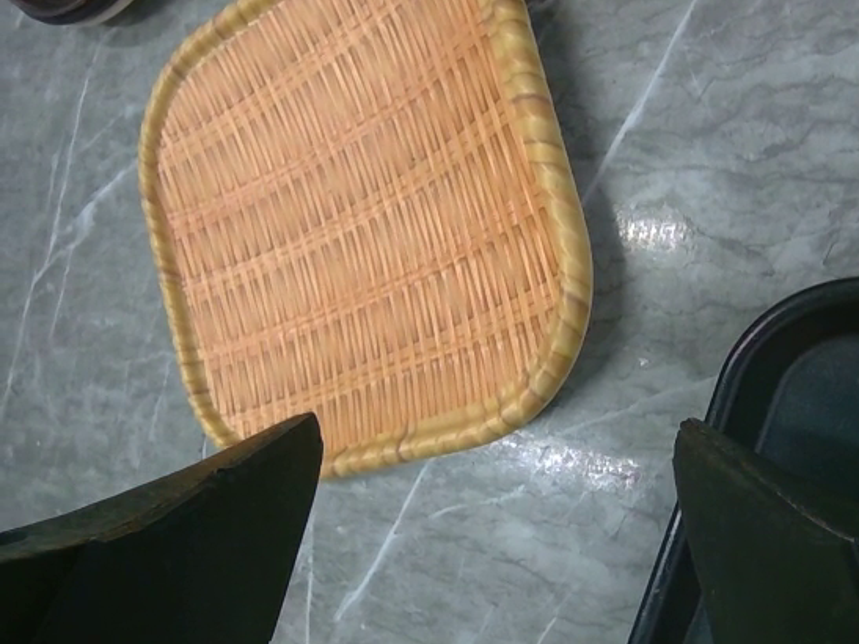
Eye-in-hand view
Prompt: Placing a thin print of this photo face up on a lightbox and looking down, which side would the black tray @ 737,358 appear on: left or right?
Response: Right

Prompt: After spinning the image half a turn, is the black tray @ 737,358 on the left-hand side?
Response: Yes

